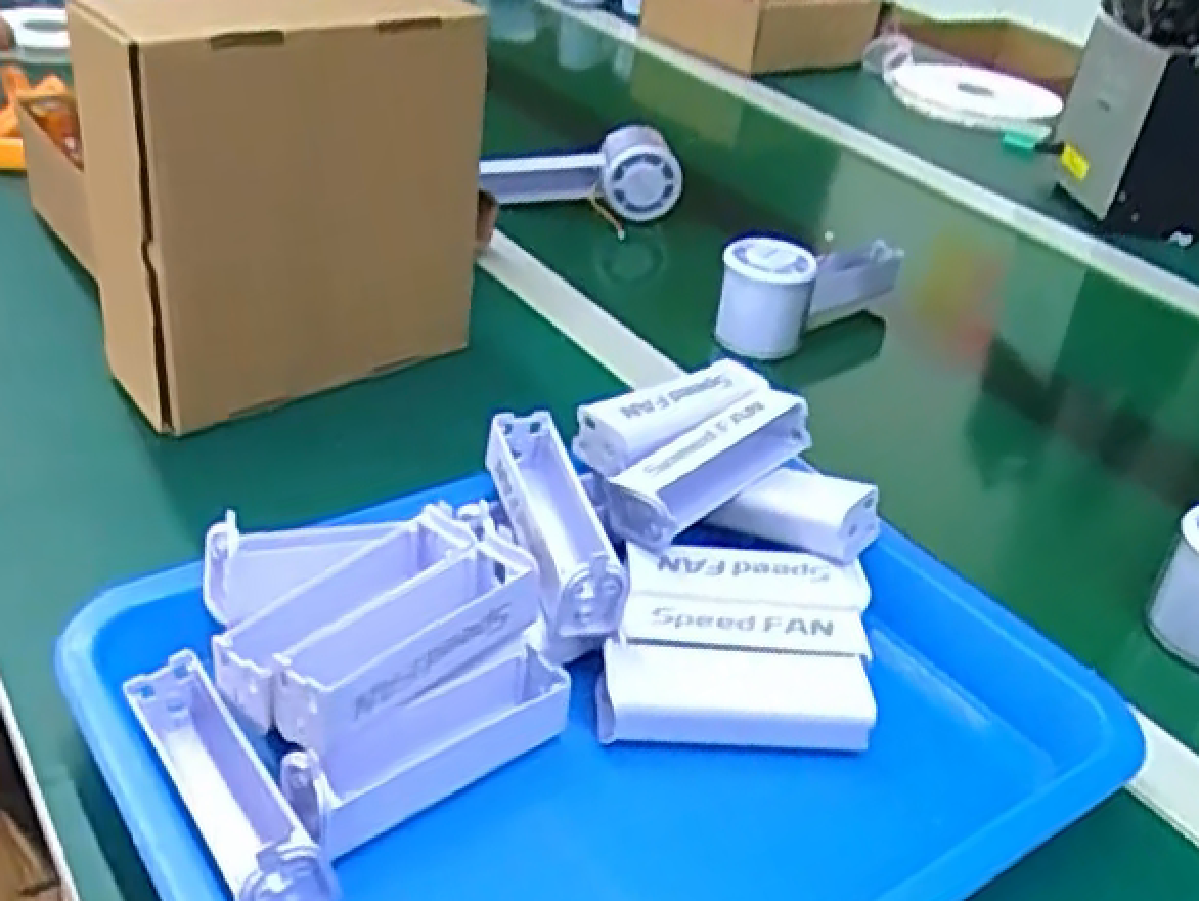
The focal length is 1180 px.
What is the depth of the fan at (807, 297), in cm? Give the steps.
Edge pixels: (721, 283), (895, 283)
Physical span ≈ 11.5 cm
Span in pixels = 895 − 721 = 174 px
Depth = focal length × physical span ÷ span in pixels = 1180 × 11.5 ÷ 174 = 78.0 cm
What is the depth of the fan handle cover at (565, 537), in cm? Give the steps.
Edge pixels: (511, 412), (599, 637)
Physical span ≈ 9.7 cm
Span in pixels = √((599 − 511)² + (637 − 412)²) = 242 px
Depth = focal length × physical span ÷ span in pixels = 1180 × 9.7 ÷ 242 = 47.3 cm
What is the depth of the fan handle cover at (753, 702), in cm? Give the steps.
Edge pixels: (597, 691), (875, 700)
Physical span ≈ 10.5 cm
Span in pixels = √((875 − 597)² + (700 − 691)²) = 278 px
Depth = focal length × physical span ÷ span in pixels = 1180 × 10.5 ÷ 278 = 44.6 cm
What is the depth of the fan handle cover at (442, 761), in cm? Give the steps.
Edge pixels: (300, 817), (564, 669)
Physical span ≈ 10.3 cm
Span in pixels = √((564 − 300)² + (817 − 669)²) = 303 px
Depth = focal length × physical span ÷ span in pixels = 1180 × 10.3 ÷ 303 = 40.1 cm
